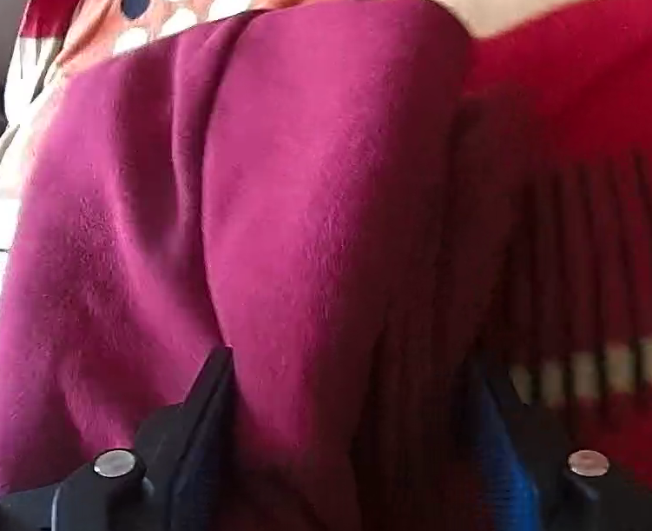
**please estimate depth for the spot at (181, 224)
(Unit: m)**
0.136

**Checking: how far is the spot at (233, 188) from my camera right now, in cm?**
12.5

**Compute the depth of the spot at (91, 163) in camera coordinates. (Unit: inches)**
6.6

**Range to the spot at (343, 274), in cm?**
9.5

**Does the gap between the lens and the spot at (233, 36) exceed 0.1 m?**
Yes

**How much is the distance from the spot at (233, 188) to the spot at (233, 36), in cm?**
5.5

